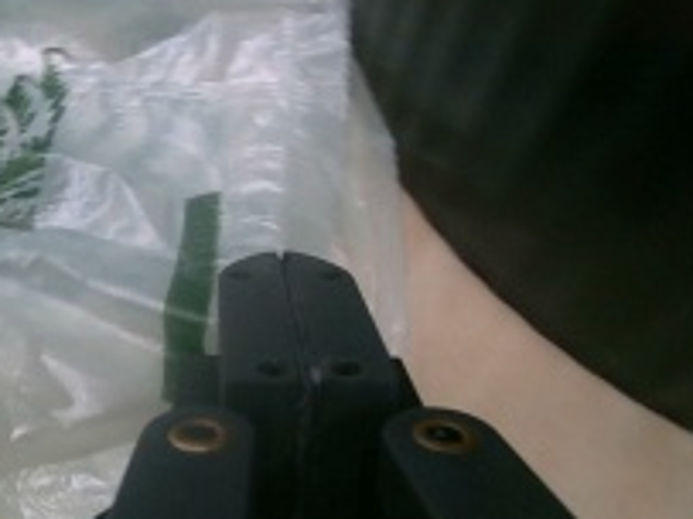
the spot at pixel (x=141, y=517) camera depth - 6 cm
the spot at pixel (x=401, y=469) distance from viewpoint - 7 cm
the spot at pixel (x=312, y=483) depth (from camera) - 8 cm
